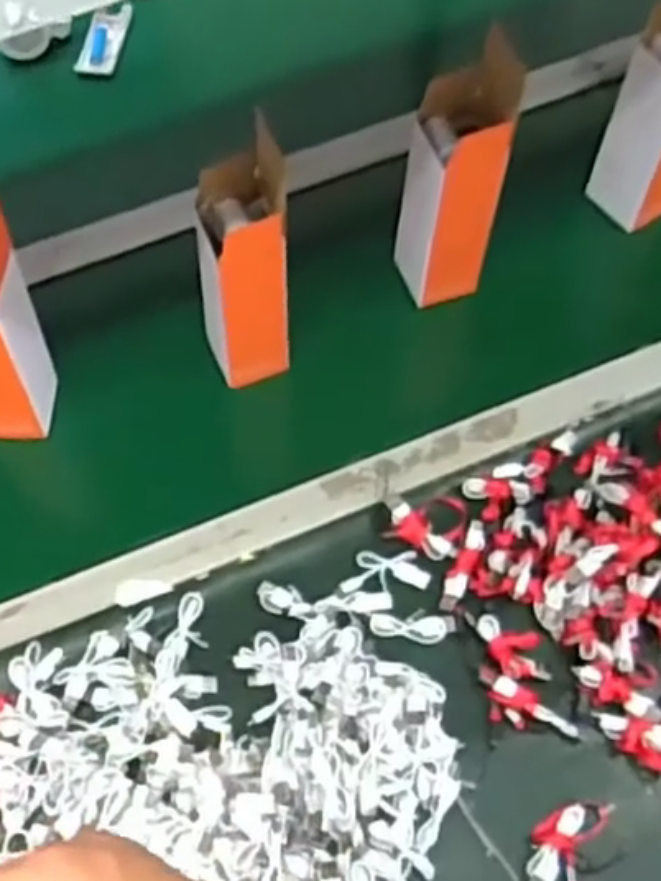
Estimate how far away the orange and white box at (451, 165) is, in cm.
82.5
